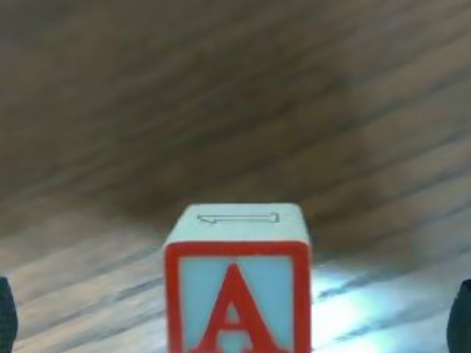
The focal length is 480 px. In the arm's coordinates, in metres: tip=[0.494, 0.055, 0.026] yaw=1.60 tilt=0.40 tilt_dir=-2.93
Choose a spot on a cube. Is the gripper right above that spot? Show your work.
Cube: pixel (239, 308)
Where the gripper would land: (222, 303)
Gap right in the image ≈ 0.003 m
Gap up in the image ≈ 0.001 m
Image right, in the arm's axes = (cos(yaw), sin(yaw)) = (cos(1.60), sin(1.60)) = (-0.029, 1.000)
Image up, in the arm's axes = (-sin(yaw), cos(yaw)) = (-1.000, -0.029)
Move = gap right × image right + gap up × image up = 0.003 × (-0.029, 1.000) + 0.001 × (-1.000, -0.029) = (-0.001, 0.003) m
New position = tip + move = (0.494, 0.055) + (-0.001, 0.003) = (0.493, 0.058) m
Length of the move = √((-0.001)² + 0.003²) = 0.003 m
Lined up (within 0.02 m)? 0.003 < 0.02, so yes
